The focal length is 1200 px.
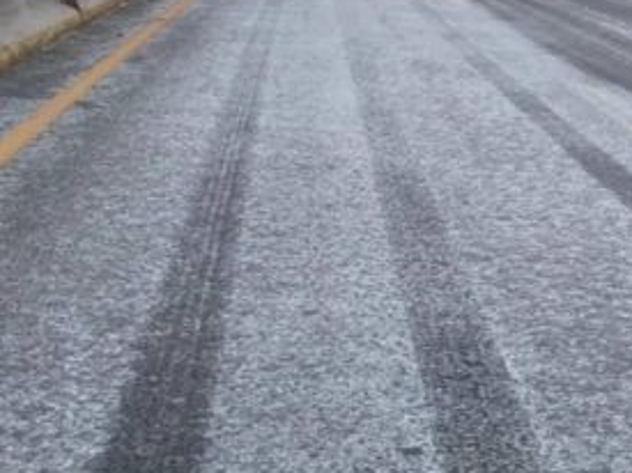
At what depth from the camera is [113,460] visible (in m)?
3.30

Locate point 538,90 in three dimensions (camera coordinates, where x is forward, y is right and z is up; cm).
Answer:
(962, 182, 119)

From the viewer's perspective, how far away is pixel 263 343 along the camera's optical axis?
13.5 ft

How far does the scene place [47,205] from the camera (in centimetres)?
595

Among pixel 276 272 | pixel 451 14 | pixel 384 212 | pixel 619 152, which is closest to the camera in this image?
pixel 276 272

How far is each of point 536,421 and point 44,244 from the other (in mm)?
2602

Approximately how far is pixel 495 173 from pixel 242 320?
2755 millimetres

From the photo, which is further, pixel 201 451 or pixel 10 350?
pixel 10 350

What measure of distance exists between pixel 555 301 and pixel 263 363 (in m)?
1.24

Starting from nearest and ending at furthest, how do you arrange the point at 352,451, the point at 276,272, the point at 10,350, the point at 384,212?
the point at 352,451 → the point at 10,350 → the point at 276,272 → the point at 384,212

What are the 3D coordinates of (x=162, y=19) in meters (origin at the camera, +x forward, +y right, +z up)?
(14.82, -1.83, 2.63)

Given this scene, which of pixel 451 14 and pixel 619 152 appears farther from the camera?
pixel 451 14

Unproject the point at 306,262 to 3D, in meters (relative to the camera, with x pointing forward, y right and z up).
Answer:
(5.01, -0.03, -0.11)

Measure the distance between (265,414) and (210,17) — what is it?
1231 centimetres

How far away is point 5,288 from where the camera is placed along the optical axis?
186 inches

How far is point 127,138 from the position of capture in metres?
7.56

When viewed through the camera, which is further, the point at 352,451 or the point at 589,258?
the point at 589,258

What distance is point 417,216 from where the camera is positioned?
227 inches

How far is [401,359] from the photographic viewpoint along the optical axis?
396cm

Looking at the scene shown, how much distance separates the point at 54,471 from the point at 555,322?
1.89 metres

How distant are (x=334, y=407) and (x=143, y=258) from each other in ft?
5.67

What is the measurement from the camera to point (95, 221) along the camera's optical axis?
5.64m

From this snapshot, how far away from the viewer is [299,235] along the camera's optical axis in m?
5.42
